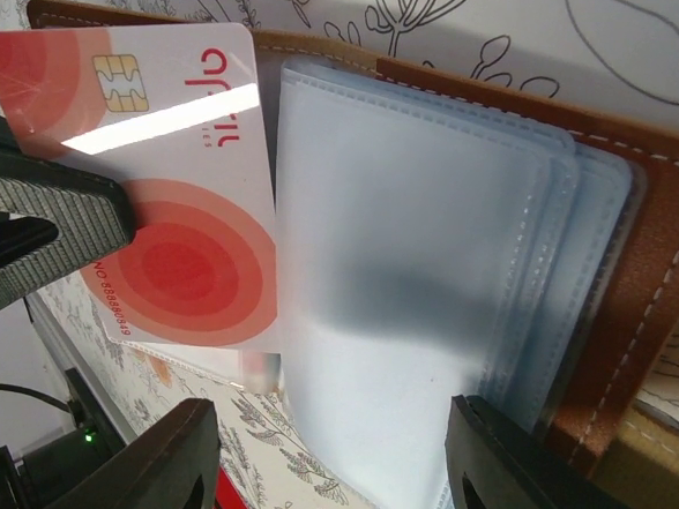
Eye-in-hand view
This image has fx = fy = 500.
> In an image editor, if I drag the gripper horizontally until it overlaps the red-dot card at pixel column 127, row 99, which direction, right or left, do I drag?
left
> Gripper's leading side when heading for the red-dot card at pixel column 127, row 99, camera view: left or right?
left
